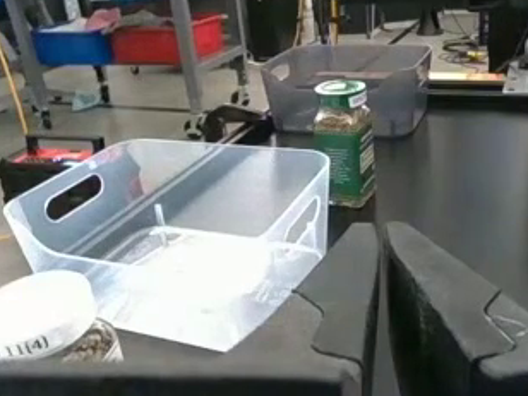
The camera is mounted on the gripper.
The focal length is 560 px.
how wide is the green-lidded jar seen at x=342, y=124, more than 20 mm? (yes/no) Yes.
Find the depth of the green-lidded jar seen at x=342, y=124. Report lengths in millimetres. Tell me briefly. Somewhere near 474 mm.
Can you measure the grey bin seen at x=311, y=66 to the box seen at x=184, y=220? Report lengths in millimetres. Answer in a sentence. I'd say 357 mm.
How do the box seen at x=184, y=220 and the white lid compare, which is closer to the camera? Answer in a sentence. The white lid is closer.
